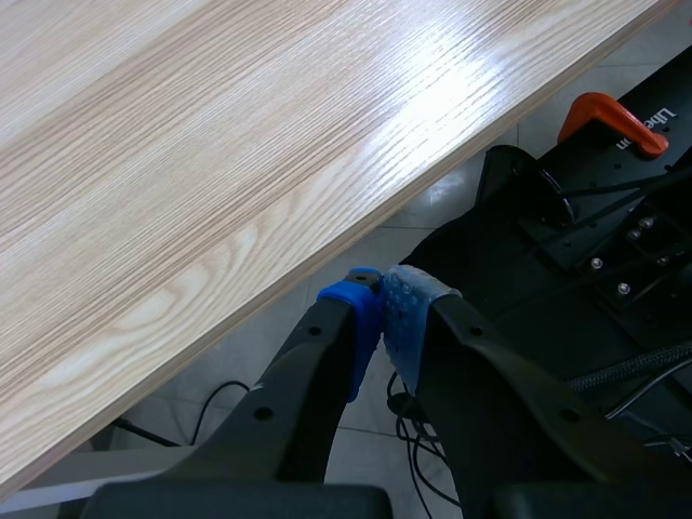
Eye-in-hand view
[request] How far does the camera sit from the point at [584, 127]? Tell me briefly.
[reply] Estimated at 43.5 centimetres.
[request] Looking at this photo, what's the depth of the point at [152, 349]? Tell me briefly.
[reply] 20.3 centimetres or so.
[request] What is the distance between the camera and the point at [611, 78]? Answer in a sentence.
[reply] I'd say 92.9 centimetres.
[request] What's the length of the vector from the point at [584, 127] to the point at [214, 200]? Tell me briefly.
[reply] Close to 39.3 centimetres.
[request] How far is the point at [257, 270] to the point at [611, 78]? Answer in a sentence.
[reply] My estimate is 104.4 centimetres.
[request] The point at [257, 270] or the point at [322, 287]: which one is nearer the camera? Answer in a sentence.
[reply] The point at [257, 270] is closer to the camera.
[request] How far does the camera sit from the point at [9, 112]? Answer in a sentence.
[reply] Its depth is about 28.9 centimetres.
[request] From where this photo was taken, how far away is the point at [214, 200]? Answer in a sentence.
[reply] It's roughly 22.5 centimetres from the lens.
